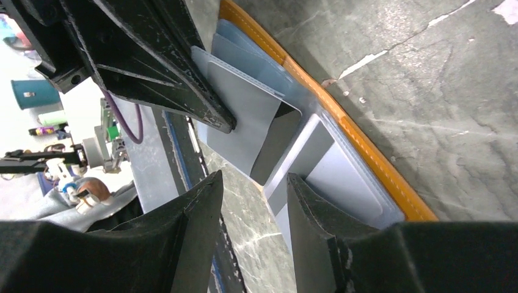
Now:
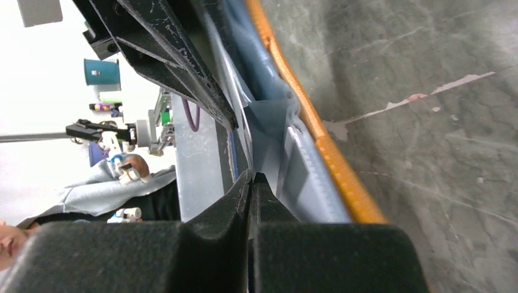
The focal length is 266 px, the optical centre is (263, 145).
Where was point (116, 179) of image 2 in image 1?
[73, 206]
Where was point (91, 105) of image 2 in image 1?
[31, 130]
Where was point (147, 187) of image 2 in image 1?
[110, 208]
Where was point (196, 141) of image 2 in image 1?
[146, 153]
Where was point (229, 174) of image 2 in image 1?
[182, 183]
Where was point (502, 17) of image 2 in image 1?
out of view
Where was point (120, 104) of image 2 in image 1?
[65, 124]
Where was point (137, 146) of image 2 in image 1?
[89, 167]
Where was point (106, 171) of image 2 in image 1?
[59, 201]
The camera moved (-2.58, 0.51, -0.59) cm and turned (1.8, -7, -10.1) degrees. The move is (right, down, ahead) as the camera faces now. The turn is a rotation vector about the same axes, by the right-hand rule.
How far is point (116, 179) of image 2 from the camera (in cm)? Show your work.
In image 1: (73, 206)
Lens distortion: small
Without the rotation = (73, 206) rotated by (-1.8, 7, 10.1) degrees = (110, 181)
Parallax in x = 110 - 116 = -6 px, too small to triangulate
Depth ≈ 100.2 cm
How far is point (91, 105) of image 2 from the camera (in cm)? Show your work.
In image 1: (31, 130)
Lens distortion: small
Without the rotation = (31, 130) rotated by (-1.8, 7, 10.1) degrees = (88, 105)
Parallax in x = 88 - 91 = -3 px, too small to triangulate
Depth ≈ 246.0 cm
